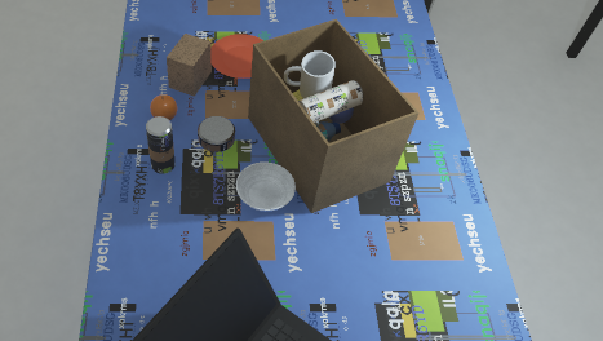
If I drew a straight line from the can located at (216,133) to pixel (359,185), how long would it be? [feet] Roughly is fine. 1 foot
The bowl located at (265,186) and pixel (149,299): which is further from the camera? the bowl located at (265,186)
Between the can located at (216,133) and pixel (35,171), which is nearer the lens? the can located at (216,133)
Measure pixel (204,140) to pixel (35,171), straight line. [feet] Roughly is fine. 4 feet
Tell me how far into the scene pixel (151,56) sits, measured from the camera. [feet] Roughly is fine. 5 feet
Estimate the camera's range to pixel (204,140). [feet] Roughly is fine. 4 feet
Is pixel (388,176) nearer than 7.2 feet to the camera or not? Answer yes or no. yes
I wonder if pixel (359,185) is further away from the camera than pixel (252,311). Answer yes or no. yes
